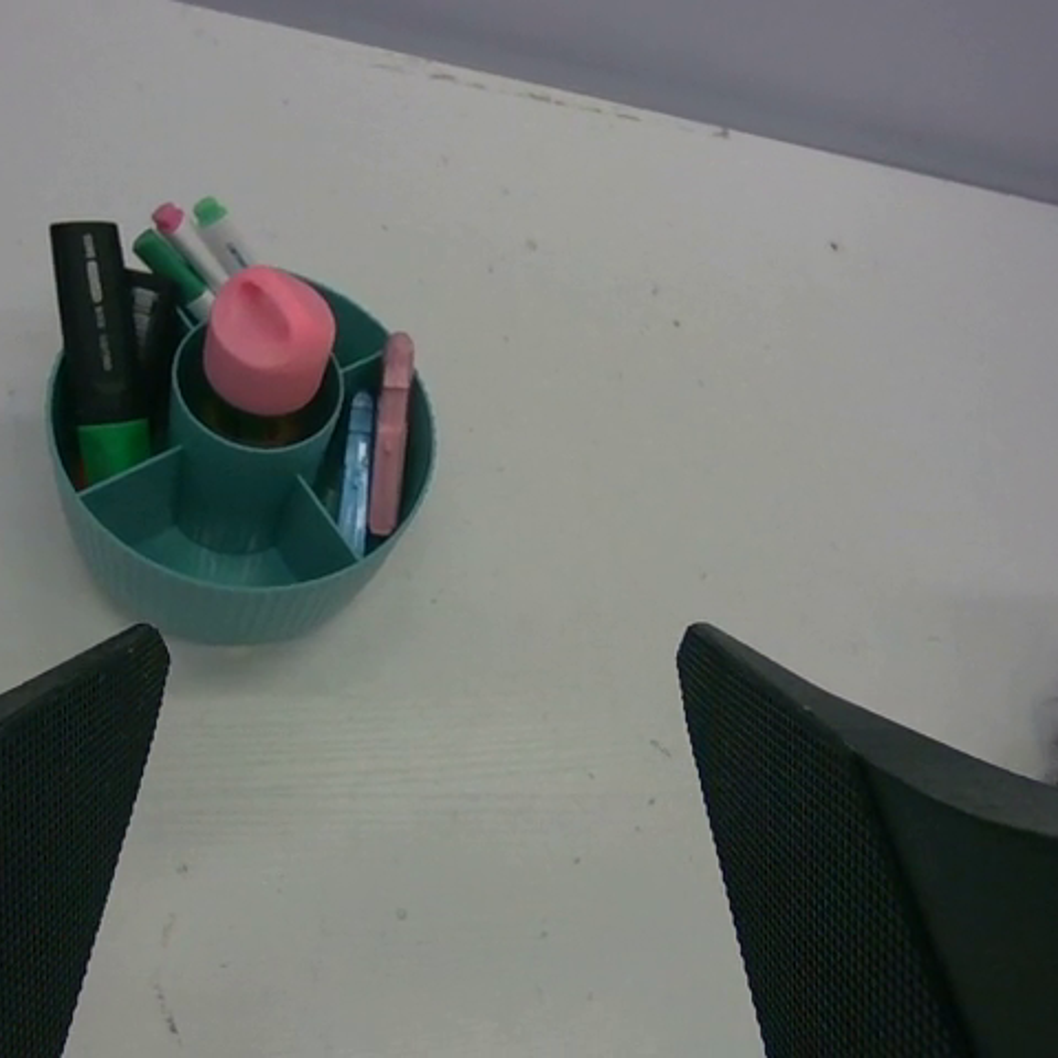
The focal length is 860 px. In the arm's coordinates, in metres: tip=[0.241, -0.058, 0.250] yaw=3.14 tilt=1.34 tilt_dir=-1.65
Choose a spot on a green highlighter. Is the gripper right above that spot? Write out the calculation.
Green highlighter: pixel (93, 331)
Going straight down, the gripper lands at: (252, 858)
Gap right in the image ≈ -0.087 m
Gap up in the image ≈ 0.165 m
Image right, in the arm's axes = (cos(yaw), sin(yaw)) = (cos(3.14), sin(3.14)) = (-1.000, 0.002)
Image up, in the arm's axes = (-sin(yaw), cos(yaw)) = (-0.002, -1.000)
Move = gap right * image right + gap up * image up = -0.087 * (-1.000, 0.002) + 0.165 * (-0.002, -1.000) = (0.087, -0.165) m
Target = tip + move = (0.241, -0.058) + (0.087, -0.165) = (0.328, -0.223) m
Length of the move = sqrt(0.087^2 + (-0.165)^2) = 0.187 m
Lined up (within 0.02 m)? 0.187 >= 0.02, so no
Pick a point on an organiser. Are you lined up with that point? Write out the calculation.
Organiser: pixel (243, 556)
Going straight down, the gripper lands at: (252, 858)
Gap right in the image ≈ -0.020 m
Gap up in the image ≈ 0.120 m
Image right, in the arm's axes = (cos(yaw), sin(yaw)) = (cos(3.14), sin(3.14)) = (-1.000, 0.002)
Image up, in the arm's axes = (-sin(yaw), cos(yaw)) = (-0.002, -1.000)
Move = gap right * image right + gap up * image up = -0.020 * (-1.000, 0.002) + 0.120 * (-0.002, -1.000) = (0.020, -0.120) m
Target = tip + move = (0.241, -0.058) + (0.020, -0.120) = (0.261, -0.178) m
Length of the move = sqrt(0.020^2 + (-0.120)^2) = 0.122 m
Lined up (within 0.02 m)? 0.122 >= 0.02, so no
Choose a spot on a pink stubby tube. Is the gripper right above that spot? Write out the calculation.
Pink stubby tube: pixel (270, 340)
Going straight down, the gripper lands at: (252, 858)
Gap right in the image ≈ -0.026 m (measured parallel to the ground, though from here the point appears right of the landing spot)
Gap up in the image ≈ 0.139 m
Image right, in the arm's axes = (cos(yaw), sin(yaw)) = (cos(3.14), sin(3.14)) = (-1.000, 0.002)
Image up, in the arm's axes = (-sin(yaw), cos(yaw)) = (-0.002, -1.000)
Move = gap right * image right + gap up * image up = -0.026 * (-1.000, 0.002) + 0.139 * (-0.002, -1.000) = (0.026, -0.139) m
Target = tip + move = (0.241, -0.058) + (0.026, -0.139) = (0.267, -0.197) m
Length of the move = sqrt(0.026^2 + (-0.139)^2) = 0.141 m
Lined up (within 0.02 m)? 0.141 >= 0.02, so no
